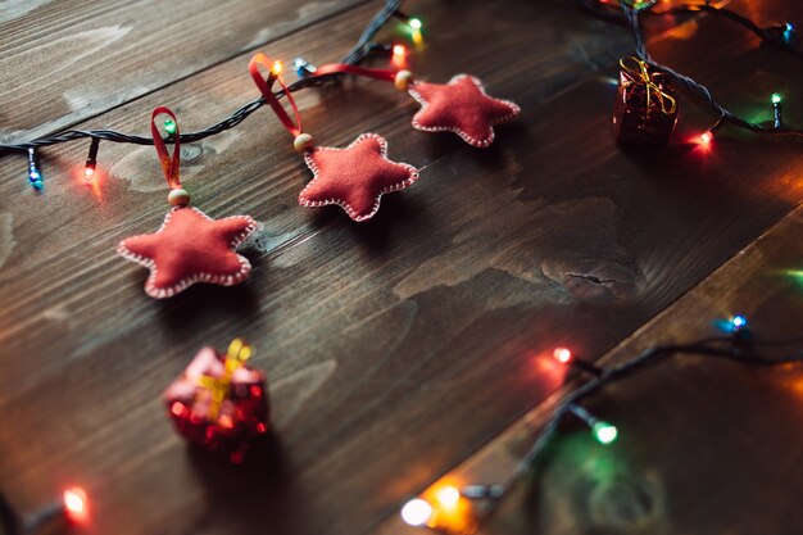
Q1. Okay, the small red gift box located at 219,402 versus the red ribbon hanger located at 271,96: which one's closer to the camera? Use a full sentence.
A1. In this photo, of the small red gift box located at 219,402 and the red ribbon hanger located at 271,96, the one closer to the camera is the small red gift box.

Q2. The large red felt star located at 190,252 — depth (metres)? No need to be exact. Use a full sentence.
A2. The camera is separated from the large red felt star located at 190,252 by 0.50 m.

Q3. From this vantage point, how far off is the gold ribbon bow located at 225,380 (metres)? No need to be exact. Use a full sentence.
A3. Seen from the camera, the gold ribbon bow located at 225,380 lies at a depth of 0.45 m.

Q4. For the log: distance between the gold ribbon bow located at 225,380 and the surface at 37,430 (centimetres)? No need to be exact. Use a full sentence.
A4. The actual distance between the gold ribbon bow located at 225,380 and the surface at 37,430 is close to 8 cm.

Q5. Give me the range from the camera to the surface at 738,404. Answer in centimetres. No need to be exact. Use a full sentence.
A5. Looking through the camera, the surface at 738,404 is about 48 cm away.

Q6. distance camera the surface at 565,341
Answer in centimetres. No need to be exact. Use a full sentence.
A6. In camera coordinates, the surface at 565,341 has a depth of 50 cm.

